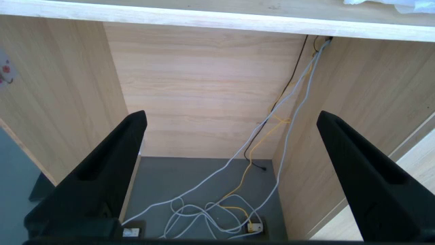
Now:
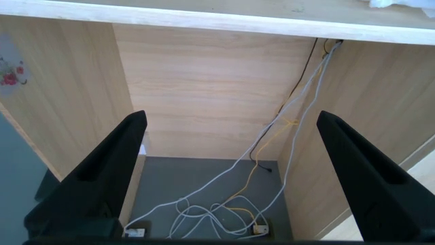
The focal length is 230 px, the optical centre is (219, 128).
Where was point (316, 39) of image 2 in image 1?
[305, 37]
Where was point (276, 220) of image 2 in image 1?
[270, 218]
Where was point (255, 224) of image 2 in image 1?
[249, 222]
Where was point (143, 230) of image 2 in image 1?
[137, 229]
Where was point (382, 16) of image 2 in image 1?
[356, 13]
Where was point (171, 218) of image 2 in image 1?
[166, 218]
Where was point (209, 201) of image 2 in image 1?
[203, 200]
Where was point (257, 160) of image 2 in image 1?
[251, 159]
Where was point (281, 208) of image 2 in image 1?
[275, 206]
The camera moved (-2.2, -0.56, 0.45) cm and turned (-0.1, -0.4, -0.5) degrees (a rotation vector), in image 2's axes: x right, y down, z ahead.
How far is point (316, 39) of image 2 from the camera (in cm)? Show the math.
Same point in image 1: (305, 37)
Lens distortion: small
With the camera's turn undone = (305, 37) rotated by (0.1, 0.4, 0.5) degrees = (308, 37)
Shift in x = 308 - 316 = -8 px, too small to triangulate
Depth: about 76.8 cm
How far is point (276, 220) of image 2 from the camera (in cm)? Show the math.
Same point in image 1: (270, 218)
Lens distortion: small
With the camera's turn undone = (270, 218) rotated by (0.1, 0.4, 0.5) degrees = (271, 218)
Shift in x = 271 - 276 = -5 px, too small to triangulate
Depth: about 106.1 cm
